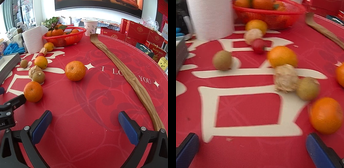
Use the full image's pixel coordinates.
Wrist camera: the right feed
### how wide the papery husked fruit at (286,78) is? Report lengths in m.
0.027 meters

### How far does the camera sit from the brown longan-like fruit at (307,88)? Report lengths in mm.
123 millimeters

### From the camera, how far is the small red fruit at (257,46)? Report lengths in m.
0.173 meters

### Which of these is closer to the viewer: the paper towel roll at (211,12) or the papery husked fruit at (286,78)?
The papery husked fruit

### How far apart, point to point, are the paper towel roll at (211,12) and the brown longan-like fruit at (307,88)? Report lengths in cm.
18.7 centimeters

